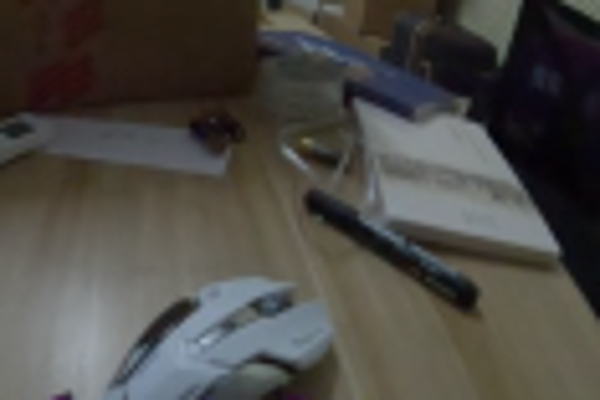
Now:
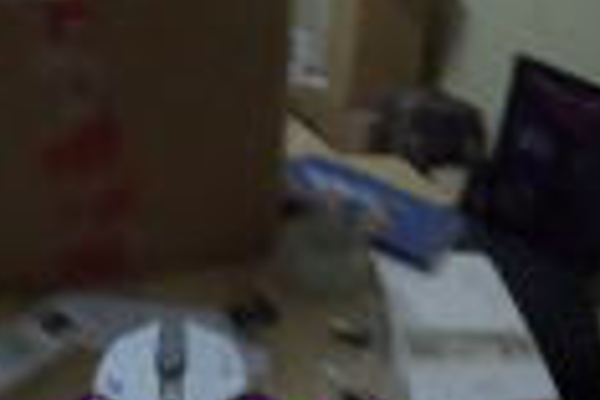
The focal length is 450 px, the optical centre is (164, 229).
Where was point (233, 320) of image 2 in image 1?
[195, 132]
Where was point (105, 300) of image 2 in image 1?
[71, 119]
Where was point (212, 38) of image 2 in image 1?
out of view
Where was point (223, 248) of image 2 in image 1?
[196, 80]
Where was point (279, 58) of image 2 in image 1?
out of view
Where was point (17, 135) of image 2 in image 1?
out of view
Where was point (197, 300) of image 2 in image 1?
[163, 120]
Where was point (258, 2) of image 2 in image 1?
out of view
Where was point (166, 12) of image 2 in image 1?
out of view
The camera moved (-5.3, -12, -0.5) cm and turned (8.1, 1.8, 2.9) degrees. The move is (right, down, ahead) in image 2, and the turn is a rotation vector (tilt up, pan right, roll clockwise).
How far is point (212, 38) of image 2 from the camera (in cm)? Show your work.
Match in image 1: out of view, so can't triangulate
Depth ≈ 38.3 cm
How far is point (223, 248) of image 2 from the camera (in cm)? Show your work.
Match in image 1: (196, 80)
Lens distortion: too large to triangulate
Depth ≈ 50.6 cm
